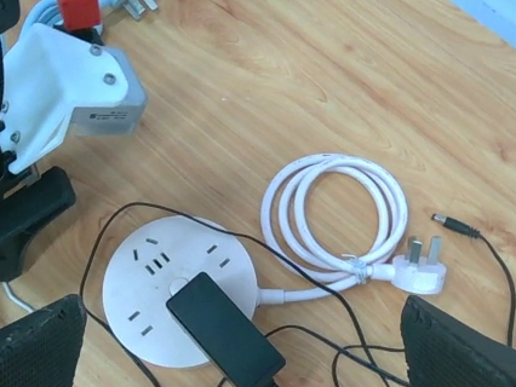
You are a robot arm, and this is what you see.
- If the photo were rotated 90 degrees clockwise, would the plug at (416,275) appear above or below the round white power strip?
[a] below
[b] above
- [a]
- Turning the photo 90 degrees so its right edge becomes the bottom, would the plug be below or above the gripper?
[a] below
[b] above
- [a]
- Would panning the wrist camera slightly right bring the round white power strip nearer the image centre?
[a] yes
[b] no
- [b]
